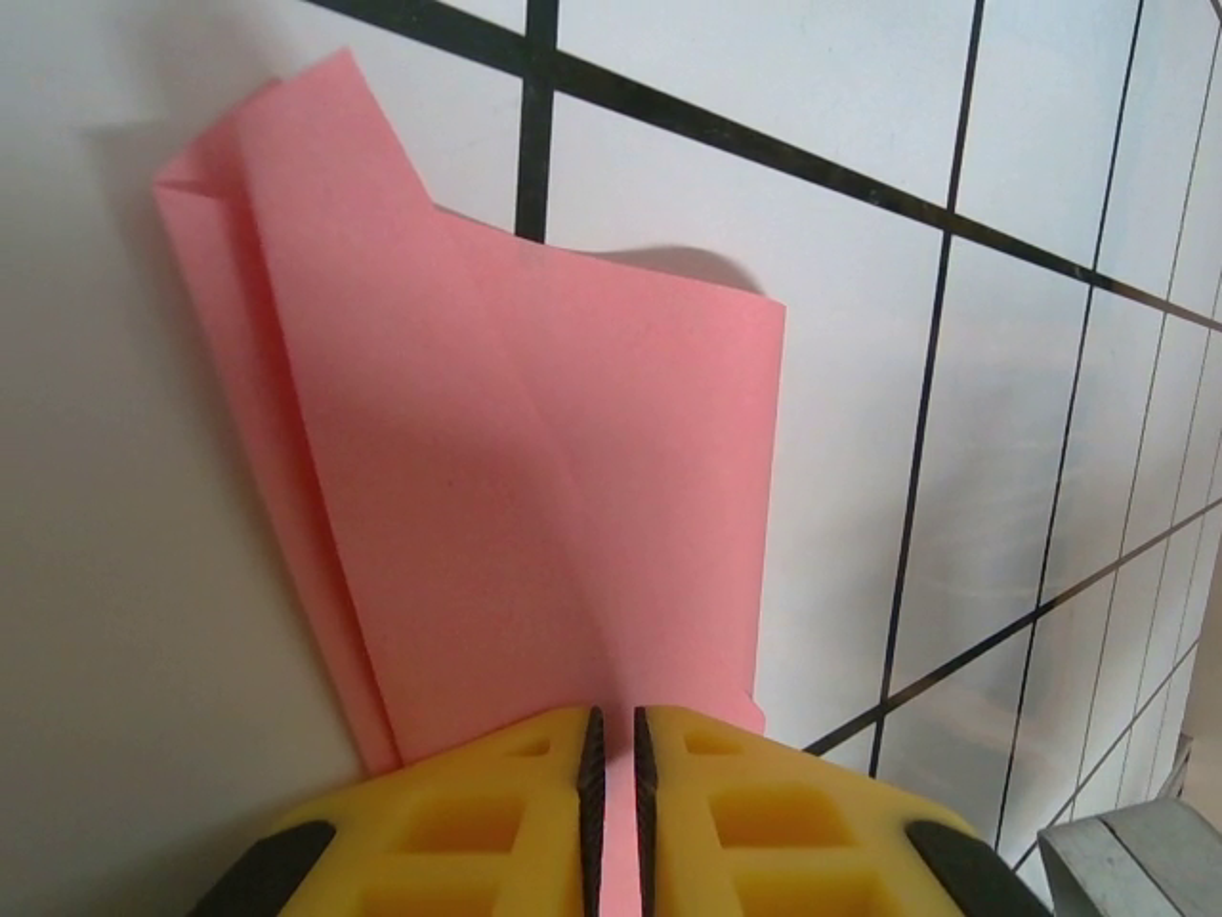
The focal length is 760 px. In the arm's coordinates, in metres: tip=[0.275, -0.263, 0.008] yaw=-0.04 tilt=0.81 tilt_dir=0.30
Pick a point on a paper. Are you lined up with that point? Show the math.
Paper: at (506, 438)
Going straight down, the gripper lands at: (610, 733)
Error right in the picture ≈ -0.015 m
Error up in the picture ≈ 0.039 m
Picture right, in the arm's axes = (cos(yaw), sin(yaw)) = (cos(-0.04), sin(-0.04)) = (0.999, -0.040)
Picture up, in the arm's axes = (-sin(yaw), cos(yaw)) = (0.040, 0.999)
Move = error right * picture right + error up * picture up = -0.015 * (0.999, -0.040) + 0.039 * (0.040, 0.999) = (-0.013, 0.040) m
Goal = tip + move = (0.275, -0.263) + (-0.013, 0.040) = (0.262, -0.223) m
Length of the move = sqrt((-0.013)^2 + 0.040^2) = 0.042 m
Lined up (within 0.02 m)? 0.042 >= 0.02, so no
